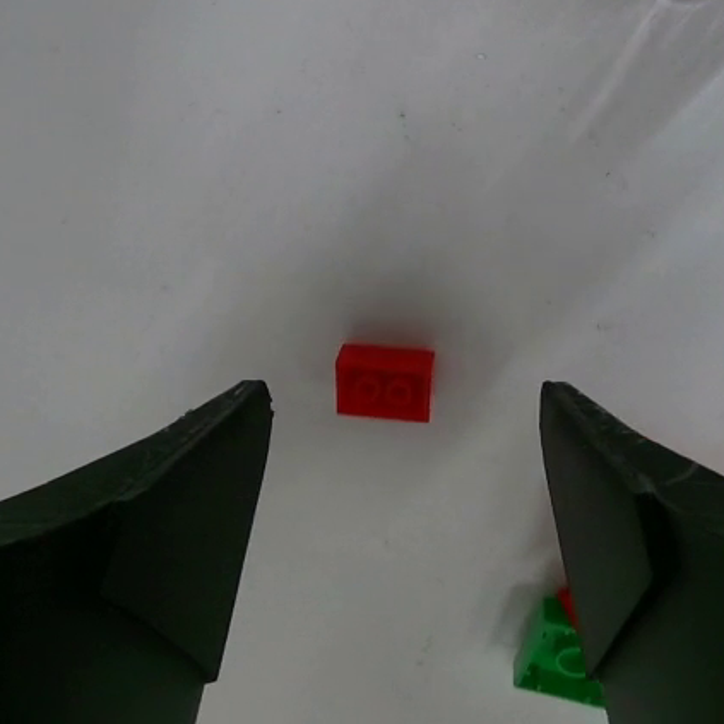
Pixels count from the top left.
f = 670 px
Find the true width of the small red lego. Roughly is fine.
1 inch.
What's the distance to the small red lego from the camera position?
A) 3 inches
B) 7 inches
B) 7 inches
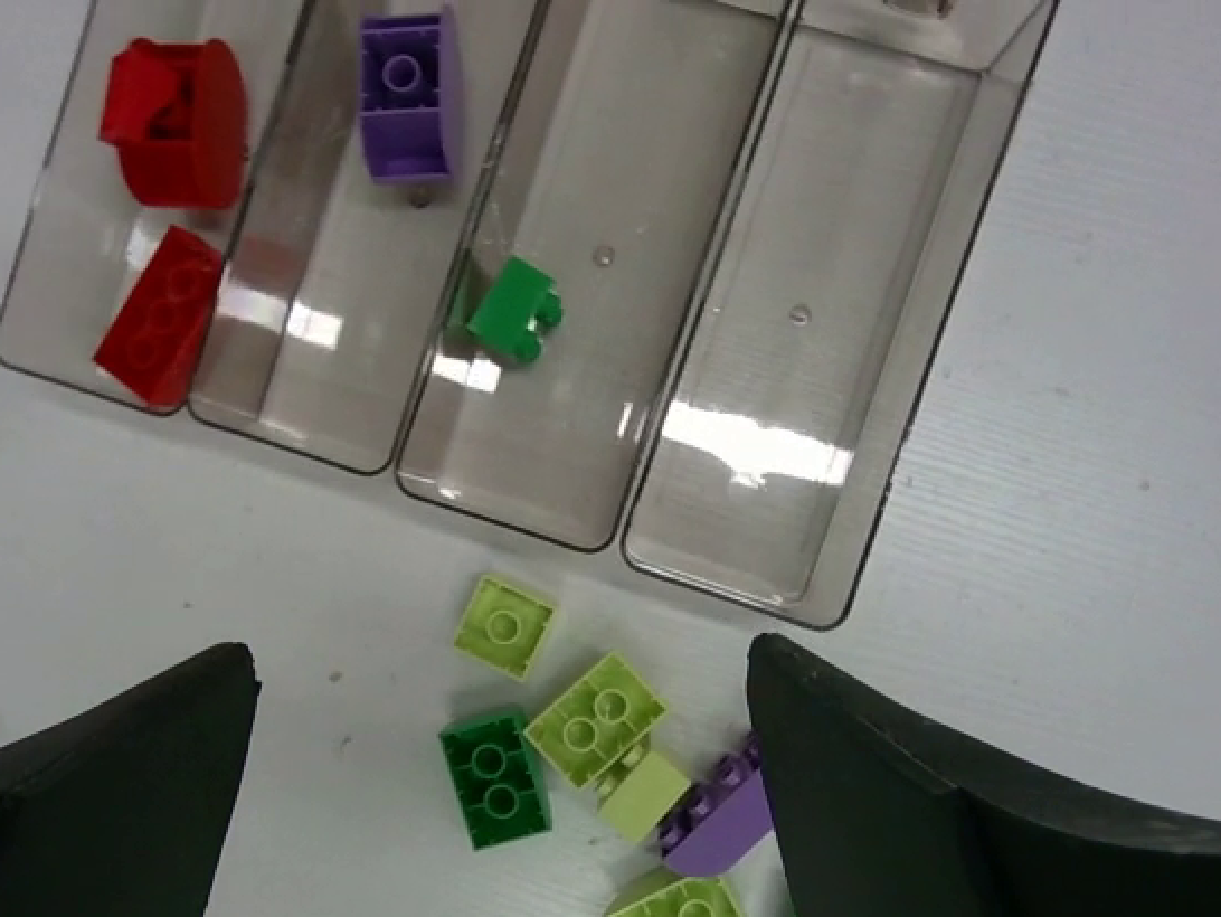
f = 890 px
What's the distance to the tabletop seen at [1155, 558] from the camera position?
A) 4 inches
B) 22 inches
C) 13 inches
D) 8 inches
C) 13 inches
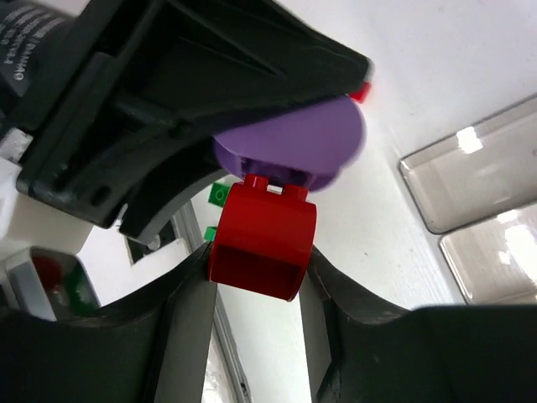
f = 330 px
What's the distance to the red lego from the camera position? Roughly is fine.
4 inches.
